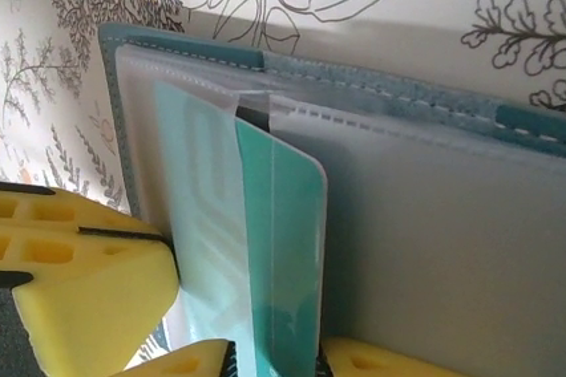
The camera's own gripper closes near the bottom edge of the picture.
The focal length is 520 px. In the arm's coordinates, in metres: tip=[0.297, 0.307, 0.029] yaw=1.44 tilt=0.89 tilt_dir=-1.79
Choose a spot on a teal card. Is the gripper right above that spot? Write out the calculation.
Teal card: pixel (247, 194)
Spot straight below the gripper: (280, 358)
Error right in the image ≈ -0.007 m
Error up in the image ≈ 0.030 m
Image right, in the arm's axes = (cos(yaw), sin(yaw)) = (cos(1.44), sin(1.44)) = (0.130, 0.991)
Image up, in the arm's axes = (-sin(yaw), cos(yaw)) = (-0.991, 0.130)
Move = error right × image right + error up × image up = -0.007 × (0.130, 0.991) + 0.030 × (-0.991, 0.130) = (-0.031, -0.003) m
New position = tip + move = (0.297, 0.307) + (-0.031, -0.003) = (0.266, 0.304) m
Distance to move = √((-0.031)² + (-0.003)²) = 0.031 m
Lined up (within 0.02 m)? 0.031 ≥ 0.02, so no
